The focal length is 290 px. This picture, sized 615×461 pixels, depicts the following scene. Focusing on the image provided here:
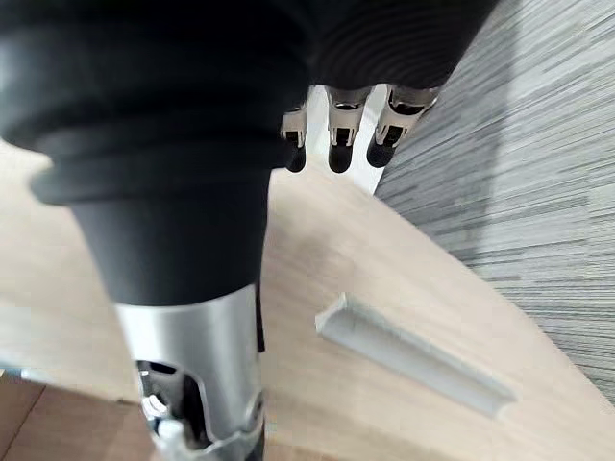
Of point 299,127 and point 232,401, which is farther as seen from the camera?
point 299,127

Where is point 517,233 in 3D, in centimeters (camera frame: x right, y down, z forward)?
(61.8, -2.4, 81.3)

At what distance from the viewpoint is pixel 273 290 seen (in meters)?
0.112

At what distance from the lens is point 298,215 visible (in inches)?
5.53

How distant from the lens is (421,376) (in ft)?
0.426

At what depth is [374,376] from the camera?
0.123 meters

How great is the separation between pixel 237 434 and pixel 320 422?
0.168 ft

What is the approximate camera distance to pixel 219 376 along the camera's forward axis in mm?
62

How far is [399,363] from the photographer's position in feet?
0.417

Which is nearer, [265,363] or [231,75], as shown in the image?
[231,75]

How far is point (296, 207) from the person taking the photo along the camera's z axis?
14.3 cm

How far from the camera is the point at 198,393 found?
0.061 m

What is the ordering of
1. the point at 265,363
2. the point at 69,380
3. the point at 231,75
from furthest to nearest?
the point at 265,363, the point at 69,380, the point at 231,75

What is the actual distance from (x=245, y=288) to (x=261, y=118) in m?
0.035

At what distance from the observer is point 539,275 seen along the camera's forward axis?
71.6 cm

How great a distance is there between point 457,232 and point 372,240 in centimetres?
97.0

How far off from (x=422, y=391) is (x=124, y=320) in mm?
126

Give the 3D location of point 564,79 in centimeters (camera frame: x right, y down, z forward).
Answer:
(88.2, -54.3, 93.2)

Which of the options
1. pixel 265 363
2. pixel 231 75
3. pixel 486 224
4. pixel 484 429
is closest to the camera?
pixel 231 75

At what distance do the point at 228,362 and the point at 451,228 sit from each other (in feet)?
3.646

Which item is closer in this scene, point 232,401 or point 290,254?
point 232,401

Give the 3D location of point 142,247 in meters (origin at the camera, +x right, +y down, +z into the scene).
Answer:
(-0.029, 0.001, 0.054)

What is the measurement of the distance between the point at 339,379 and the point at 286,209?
0.255 feet
